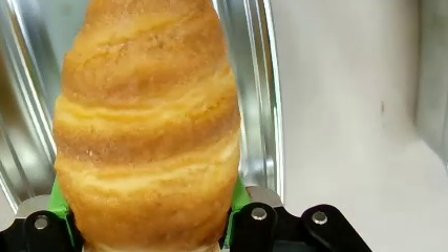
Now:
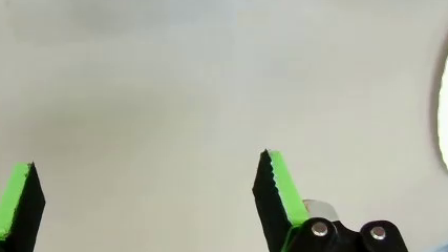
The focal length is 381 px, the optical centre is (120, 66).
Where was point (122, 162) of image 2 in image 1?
out of view
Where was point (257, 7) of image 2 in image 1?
hidden
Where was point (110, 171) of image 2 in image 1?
out of view
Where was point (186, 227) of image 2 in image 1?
out of view
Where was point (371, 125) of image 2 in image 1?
out of view
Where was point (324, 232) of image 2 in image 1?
on the gripper
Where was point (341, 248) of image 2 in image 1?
on the gripper
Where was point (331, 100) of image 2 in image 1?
out of view
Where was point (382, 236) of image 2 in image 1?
on the gripper
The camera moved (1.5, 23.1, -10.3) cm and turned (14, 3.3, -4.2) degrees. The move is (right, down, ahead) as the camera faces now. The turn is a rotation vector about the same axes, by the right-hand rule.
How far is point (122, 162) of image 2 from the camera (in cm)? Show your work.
In image 1: out of view, so can't triangulate
Depth: about 32.5 cm
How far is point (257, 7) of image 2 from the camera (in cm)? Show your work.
In image 1: hidden, so can't triangulate
Depth: about 31.1 cm
